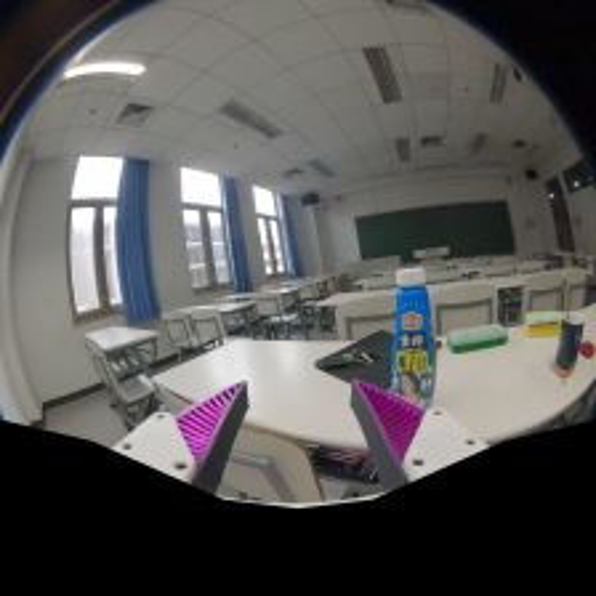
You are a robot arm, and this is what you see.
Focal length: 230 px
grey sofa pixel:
Not in view.
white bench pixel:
column 294, row 387
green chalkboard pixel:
column 435, row 232
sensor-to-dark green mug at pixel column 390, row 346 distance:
Not in view.
